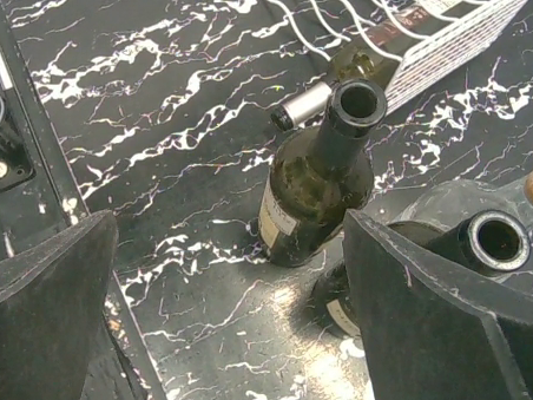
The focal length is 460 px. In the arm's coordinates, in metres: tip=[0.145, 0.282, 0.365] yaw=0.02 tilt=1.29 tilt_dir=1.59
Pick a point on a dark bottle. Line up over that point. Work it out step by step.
Dark bottle: pixel (489, 243)
Going straight down, the gripper lands at: (229, 324)
Gap right in the picture ≈ 0.124 m
Gap up in the picture ≈ 0.011 m
Picture right, in the arm's axes = (cos(yaw), sin(yaw)) = (cos(0.02), sin(0.02)) = (1.000, 0.020)
Picture up, in the arm's axes = (-sin(yaw), cos(yaw)) = (-0.020, 1.000)
Move = gap right × picture right + gap up × picture up = 0.124 × (1.000, 0.020) + 0.011 × (-0.020, 1.000) = (0.124, 0.013) m
Target = tip + move = (0.145, 0.282) + (0.124, 0.013) = (0.269, 0.295) m
Distance to move = √(0.124² + 0.013²) = 0.125 m
Lined up to begin with (within 0.02 m)? 0.125 ≥ 0.02, so no
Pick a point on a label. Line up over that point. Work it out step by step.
Label: pixel (335, 309)
Going straight down, the gripper lands at: (229, 324)
Gap right in the picture ≈ 0.088 m
Gap up in the picture ≈ 0.002 m
Picture right, in the arm's axes = (cos(yaw), sin(yaw)) = (cos(0.02), sin(0.02)) = (1.000, 0.020)
Picture up, in the arm's axes = (-sin(yaw), cos(yaw)) = (-0.020, 1.000)
Move = gap right × picture right + gap up × picture up = 0.088 × (1.000, 0.020) + 0.002 × (-0.020, 1.000) = (0.088, 0.004) m
Target = tip + move = (0.145, 0.282) + (0.088, 0.004) = (0.233, 0.286) m
Distance to move = √(0.088² + 0.004²) = 0.088 m
Lined up to begin with (within 0.02 m)? 0.088 ≥ 0.02, so no
